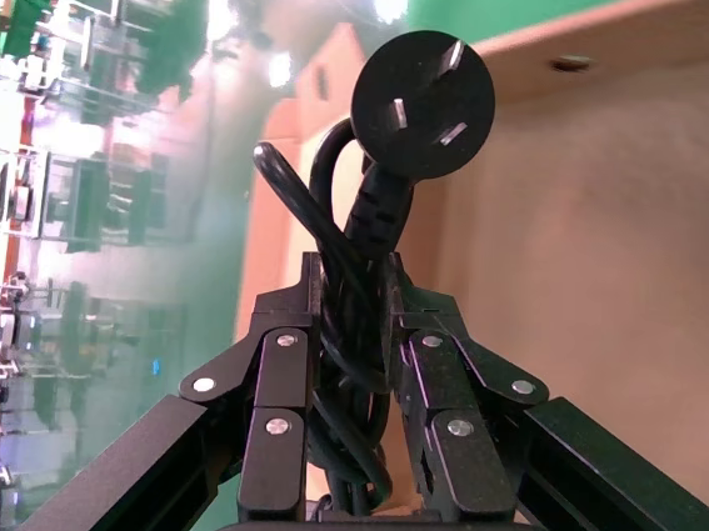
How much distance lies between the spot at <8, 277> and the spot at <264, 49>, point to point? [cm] Around 430.0 cm, point to point.
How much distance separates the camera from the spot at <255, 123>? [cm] Somewhere near 207.5 cm.
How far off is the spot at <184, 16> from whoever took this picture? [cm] Depth: 274.6 cm.
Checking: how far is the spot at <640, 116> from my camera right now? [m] Approximately 0.237 m.
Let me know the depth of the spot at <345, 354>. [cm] 15.8 cm.
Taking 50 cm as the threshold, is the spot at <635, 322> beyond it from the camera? no
